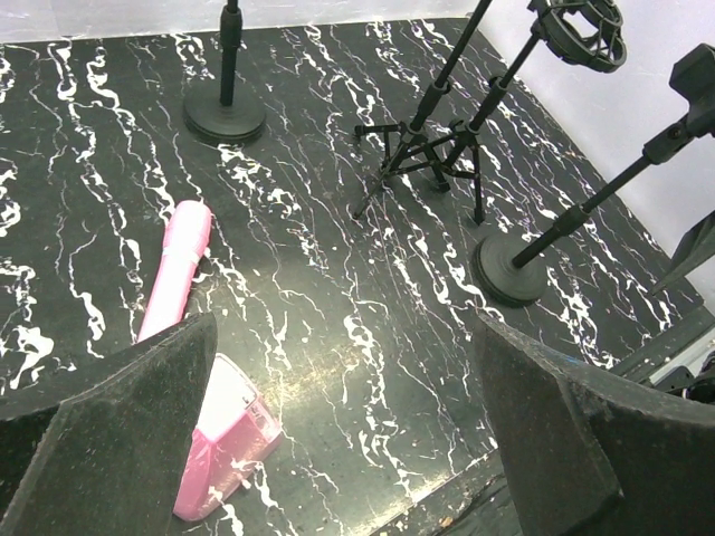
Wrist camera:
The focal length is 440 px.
How far do the fingertips need to slide left or right to match up with the tripod at (x=599, y=50) in mm? A rough figure will do. Digits only. Positive means left. -205
Would moving the gripper 220 millimeters in its pointing direction leave it still before the tripod at (x=599, y=50)? True or false? true
How far back from the lens is the pink microphone at (x=187, y=233) in mm? A rough figure will do. Digits only. 454
Check whether the pink microphone at (x=187, y=233) lies right of the TCP. True or false? false
